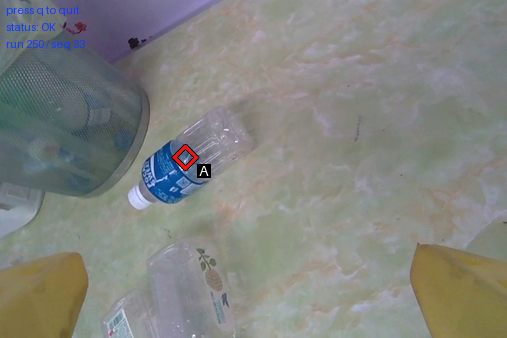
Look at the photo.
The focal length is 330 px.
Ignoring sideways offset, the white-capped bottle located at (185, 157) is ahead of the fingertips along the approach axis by 24.1cm.
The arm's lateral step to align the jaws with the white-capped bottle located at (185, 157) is 6.3cm to the left.
